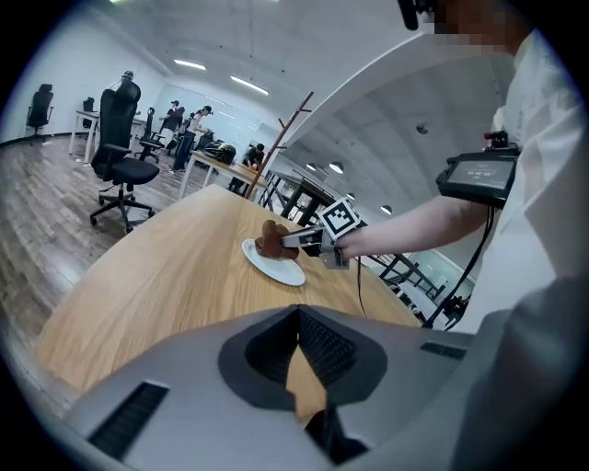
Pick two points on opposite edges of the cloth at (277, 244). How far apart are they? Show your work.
Actual size: about 8.6 cm
Edges: (271, 258), (286, 228)
Size in the image = sqrt((286 - 271)^2 + (258 - 228)^2) = 34 px
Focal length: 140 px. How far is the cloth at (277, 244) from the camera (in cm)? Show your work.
Distance from the camera = focal length * actual size / size in the image = 140 * 8.6 / 34 = 35.4 cm
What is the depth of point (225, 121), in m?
3.84
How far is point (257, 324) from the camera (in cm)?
7.0
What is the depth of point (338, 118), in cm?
326.8
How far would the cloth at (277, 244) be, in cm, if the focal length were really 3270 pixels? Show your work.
Distance from the camera = focal length * actual size / size in the image = 3270 * 8.6 / 34 = 827.1 cm
